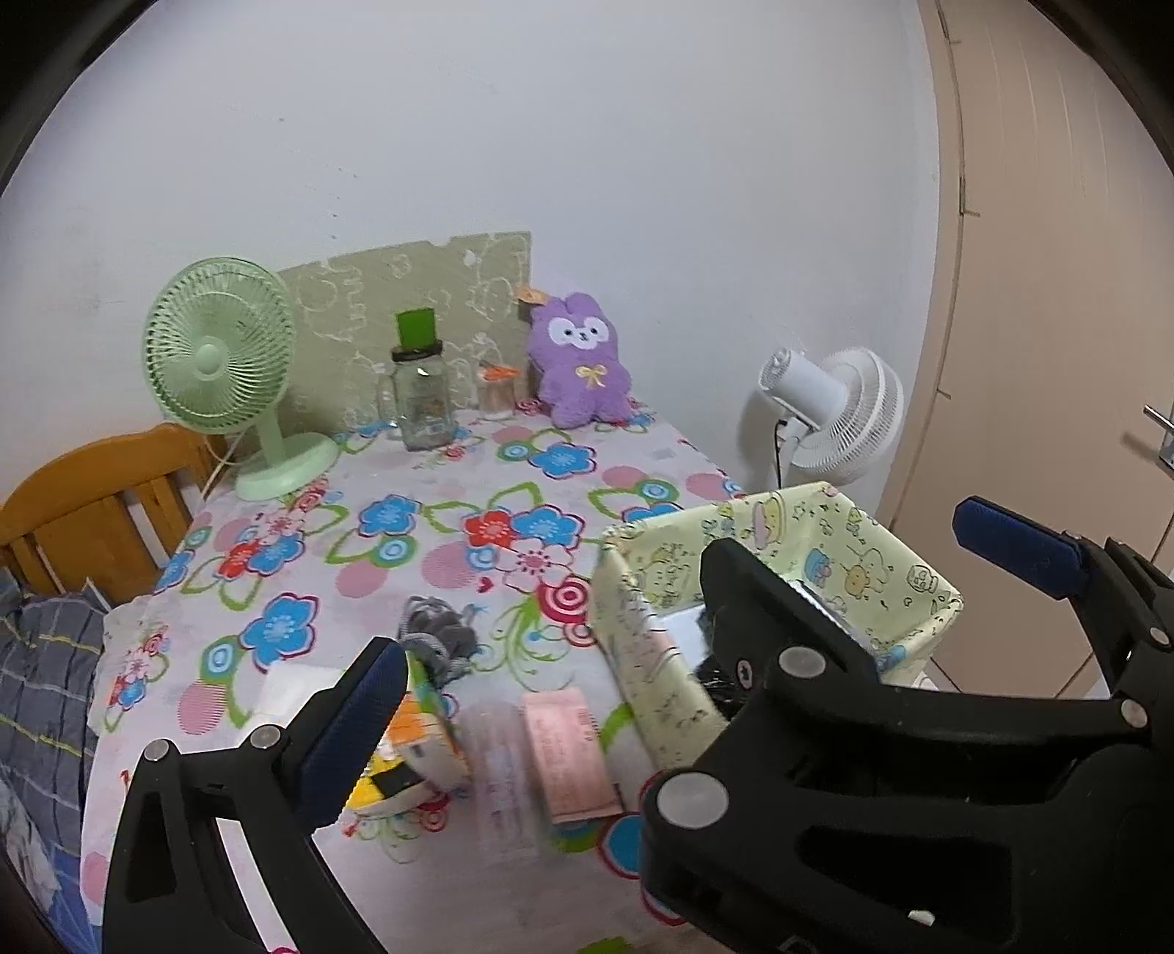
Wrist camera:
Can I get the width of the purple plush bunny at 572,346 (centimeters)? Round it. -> 12 centimeters
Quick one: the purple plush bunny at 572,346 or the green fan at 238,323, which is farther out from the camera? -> the purple plush bunny
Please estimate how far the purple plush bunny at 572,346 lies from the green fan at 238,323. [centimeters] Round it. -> 45 centimeters
